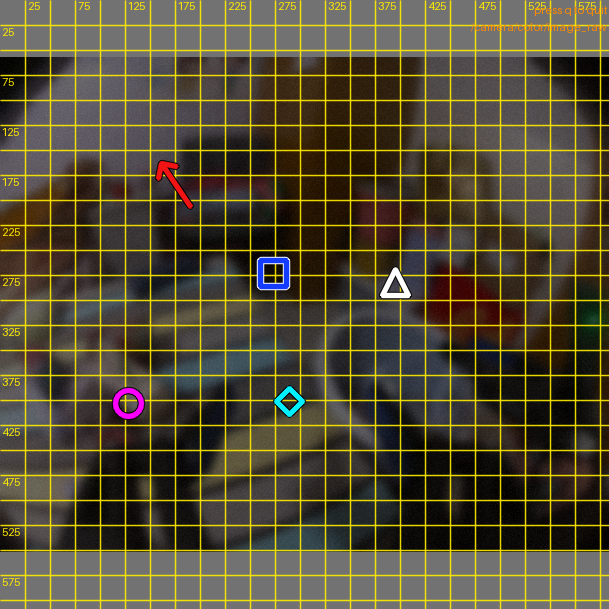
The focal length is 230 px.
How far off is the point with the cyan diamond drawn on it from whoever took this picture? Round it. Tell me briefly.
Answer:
It's about 9 inches away.
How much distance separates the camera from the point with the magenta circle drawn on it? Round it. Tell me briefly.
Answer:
Roughly 6 inches from the viewpoint.
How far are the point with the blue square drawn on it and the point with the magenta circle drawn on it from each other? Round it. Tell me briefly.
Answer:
46 inches or so.
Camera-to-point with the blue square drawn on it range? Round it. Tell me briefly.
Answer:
I'd say 50 inches.
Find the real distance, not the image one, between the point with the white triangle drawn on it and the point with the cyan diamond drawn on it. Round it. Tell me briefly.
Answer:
33 inches or so.
